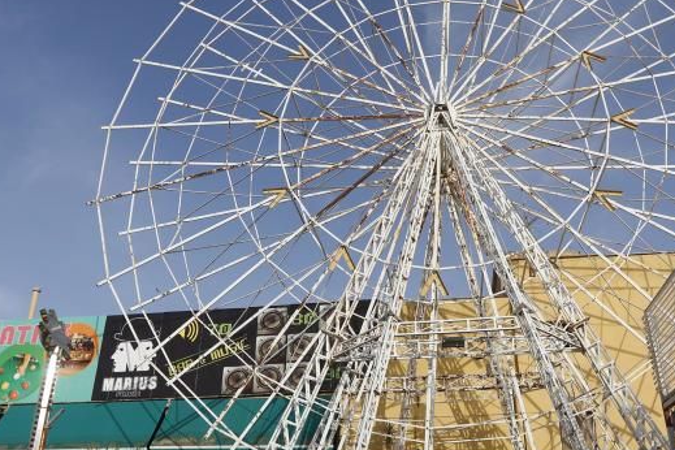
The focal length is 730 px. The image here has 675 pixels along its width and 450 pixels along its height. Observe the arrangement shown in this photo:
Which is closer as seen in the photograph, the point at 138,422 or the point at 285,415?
the point at 285,415

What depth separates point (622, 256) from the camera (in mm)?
17031

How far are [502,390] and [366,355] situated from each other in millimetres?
4433

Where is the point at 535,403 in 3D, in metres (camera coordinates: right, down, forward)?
(6.02, 5.44, 21.64)

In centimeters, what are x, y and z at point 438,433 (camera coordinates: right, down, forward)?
(312, 638, 2190)

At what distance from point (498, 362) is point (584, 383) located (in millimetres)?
3731

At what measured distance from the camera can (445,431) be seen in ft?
72.8

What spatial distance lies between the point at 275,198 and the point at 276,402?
8.83 metres

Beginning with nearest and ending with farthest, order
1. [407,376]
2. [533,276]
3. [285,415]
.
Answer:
1. [285,415]
2. [407,376]
3. [533,276]

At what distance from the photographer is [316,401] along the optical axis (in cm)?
2094

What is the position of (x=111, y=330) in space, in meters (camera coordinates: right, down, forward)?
(-8.44, 4.02, 28.00)

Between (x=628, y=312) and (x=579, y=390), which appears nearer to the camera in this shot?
(x=579, y=390)

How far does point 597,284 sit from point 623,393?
26.5 ft

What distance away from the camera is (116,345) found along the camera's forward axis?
2756cm

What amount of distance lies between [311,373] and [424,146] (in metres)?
6.11

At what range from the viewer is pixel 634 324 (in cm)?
2265

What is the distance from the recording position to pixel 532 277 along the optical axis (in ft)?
75.2

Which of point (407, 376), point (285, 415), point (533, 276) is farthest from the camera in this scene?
point (533, 276)

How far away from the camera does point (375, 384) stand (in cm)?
1545

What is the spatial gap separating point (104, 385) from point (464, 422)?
1311 cm

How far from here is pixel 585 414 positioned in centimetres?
1489

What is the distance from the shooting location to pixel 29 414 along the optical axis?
86.4 feet

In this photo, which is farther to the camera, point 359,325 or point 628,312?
point 359,325
